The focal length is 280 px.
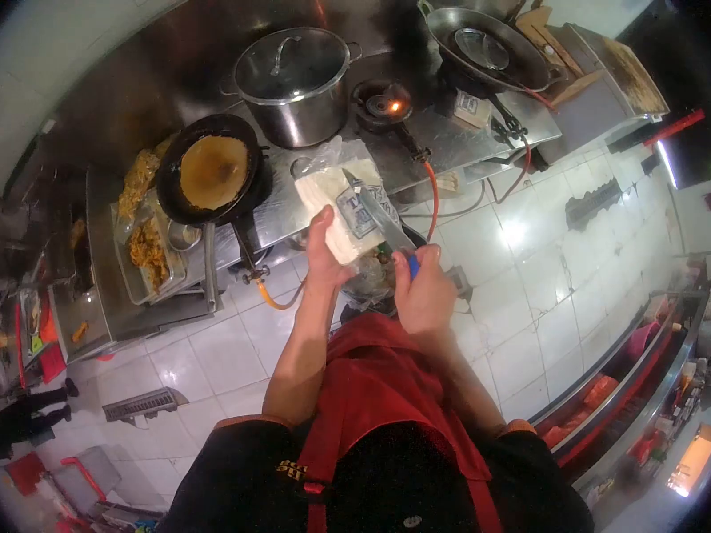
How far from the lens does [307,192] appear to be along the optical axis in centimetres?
33.1

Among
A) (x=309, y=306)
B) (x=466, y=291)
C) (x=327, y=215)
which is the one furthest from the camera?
(x=466, y=291)

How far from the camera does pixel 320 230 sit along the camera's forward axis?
1.112ft

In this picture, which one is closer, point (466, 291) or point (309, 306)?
point (309, 306)

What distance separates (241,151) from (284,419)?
2.138 feet

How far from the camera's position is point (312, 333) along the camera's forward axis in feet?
1.247

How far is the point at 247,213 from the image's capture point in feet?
2.466

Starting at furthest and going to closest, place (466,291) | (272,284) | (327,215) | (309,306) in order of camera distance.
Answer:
(466,291) → (272,284) → (309,306) → (327,215)

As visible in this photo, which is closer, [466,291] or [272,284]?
[272,284]

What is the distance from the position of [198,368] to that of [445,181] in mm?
1722

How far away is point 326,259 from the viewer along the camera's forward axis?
14.00 inches

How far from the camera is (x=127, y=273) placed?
73.9 cm

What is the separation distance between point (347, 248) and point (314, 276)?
0.070m

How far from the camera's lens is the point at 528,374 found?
4.801 feet

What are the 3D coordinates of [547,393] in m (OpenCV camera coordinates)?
(1.390, 0.903, 1.456)

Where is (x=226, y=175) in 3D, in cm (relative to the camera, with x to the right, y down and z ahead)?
(-34.5, -24.8, 65.1)

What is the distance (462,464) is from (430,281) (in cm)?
22.6

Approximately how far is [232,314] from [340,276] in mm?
1243

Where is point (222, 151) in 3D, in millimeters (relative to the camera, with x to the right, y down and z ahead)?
(-367, -321, 650)

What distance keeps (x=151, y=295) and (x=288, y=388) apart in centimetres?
63.8

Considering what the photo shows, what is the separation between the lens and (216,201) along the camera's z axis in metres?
0.643

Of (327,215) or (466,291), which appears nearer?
(327,215)

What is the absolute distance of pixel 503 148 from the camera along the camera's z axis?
0.847 m
